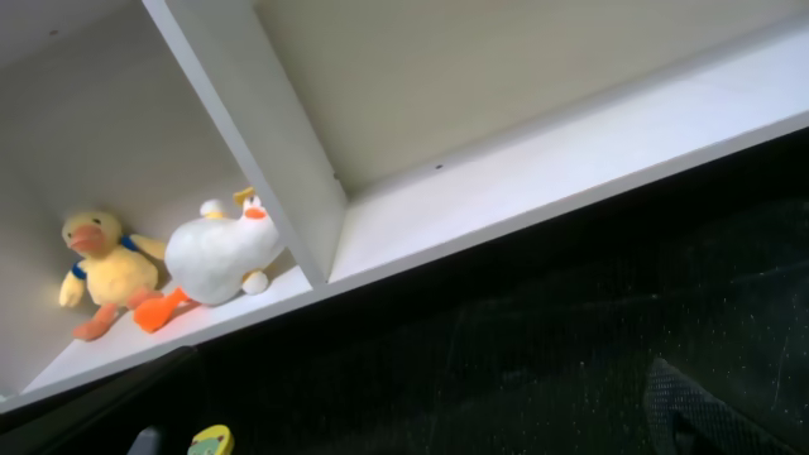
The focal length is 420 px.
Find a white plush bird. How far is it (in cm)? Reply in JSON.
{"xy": [223, 248], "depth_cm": 33.9}
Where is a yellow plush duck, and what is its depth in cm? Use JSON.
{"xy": [116, 272], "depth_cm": 42.9}
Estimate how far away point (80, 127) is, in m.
0.42
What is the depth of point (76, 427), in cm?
6.4
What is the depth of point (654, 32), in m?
0.45
